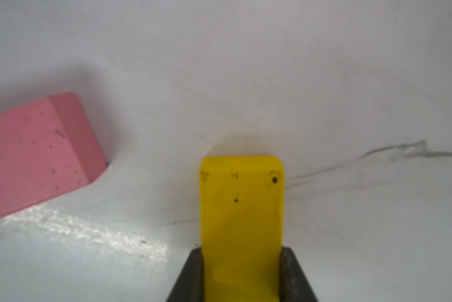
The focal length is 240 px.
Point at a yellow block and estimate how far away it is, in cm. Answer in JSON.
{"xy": [240, 182], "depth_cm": 8.0}
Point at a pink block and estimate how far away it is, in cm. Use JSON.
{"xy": [24, 156], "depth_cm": 7.4}
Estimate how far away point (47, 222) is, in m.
0.093
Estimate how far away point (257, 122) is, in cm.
9.8
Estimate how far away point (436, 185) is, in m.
0.115
